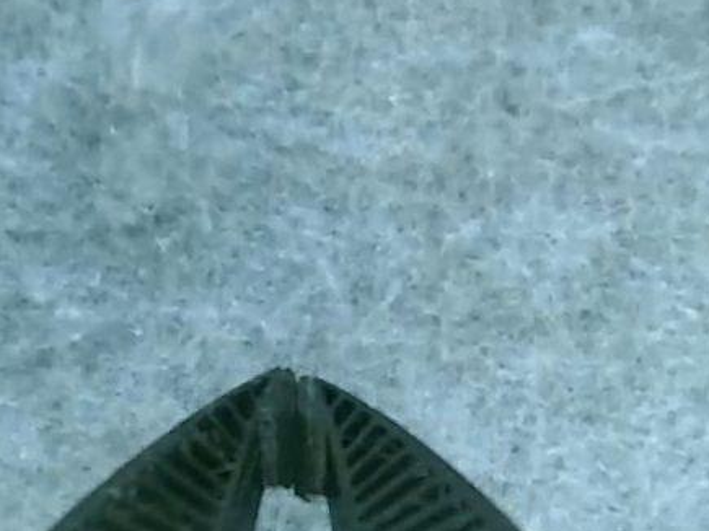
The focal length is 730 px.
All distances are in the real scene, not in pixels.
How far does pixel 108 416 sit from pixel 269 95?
0.062 m

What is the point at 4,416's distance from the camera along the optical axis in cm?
12.5

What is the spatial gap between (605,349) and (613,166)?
1.29 inches

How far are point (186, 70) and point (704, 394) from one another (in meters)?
0.109

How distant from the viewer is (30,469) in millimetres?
127

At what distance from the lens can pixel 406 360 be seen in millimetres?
131

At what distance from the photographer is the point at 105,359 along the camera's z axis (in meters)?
0.125

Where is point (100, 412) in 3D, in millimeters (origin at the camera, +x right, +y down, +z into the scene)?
(-44, 25, 127)

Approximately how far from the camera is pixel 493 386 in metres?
0.133

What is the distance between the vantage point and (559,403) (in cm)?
13.5

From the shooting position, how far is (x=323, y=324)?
128mm

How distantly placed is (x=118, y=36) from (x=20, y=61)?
1.6 centimetres

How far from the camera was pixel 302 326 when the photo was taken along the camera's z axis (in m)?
0.127

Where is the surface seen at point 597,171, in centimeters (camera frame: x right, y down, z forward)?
(4.2, -1.6, 12.8)

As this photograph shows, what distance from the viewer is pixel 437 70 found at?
123 mm

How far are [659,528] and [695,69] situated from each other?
0.084 metres

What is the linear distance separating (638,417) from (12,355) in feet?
0.365

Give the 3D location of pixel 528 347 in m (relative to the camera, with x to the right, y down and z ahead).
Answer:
(0.031, 0.015, 0.132)
